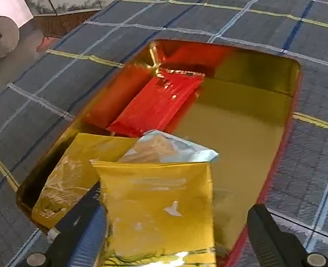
Q: Between the gold packet at <155, 243> and the pale blue packet at <168, 147>, how much farther out is the latter? Use centimetres. Roughly is fine. Don't use digits.
A: Seven centimetres.
Q: Between the point at <189, 173> and the red packet at <159, 106>, which is nearer the lens?
A: The point at <189, 173>.
Q: If I'm looking through this camera, how far away is the point at <236, 167>? Use centimetres. Roughly is fine. Don't use digits.
A: Twenty-two centimetres.
Q: Along the viewing direction, how far away is the point at <132, 252>? Use centimetres. Roughly is fine. Don't use digits.
A: Twelve centimetres.
Q: Between the point at <16, 227> and the point at <25, 182>, what's closest to the camera?
A: The point at <25, 182>.
Q: Is the point at <246, 178> less than 10 centimetres from the camera? Answer yes or no.
A: No.
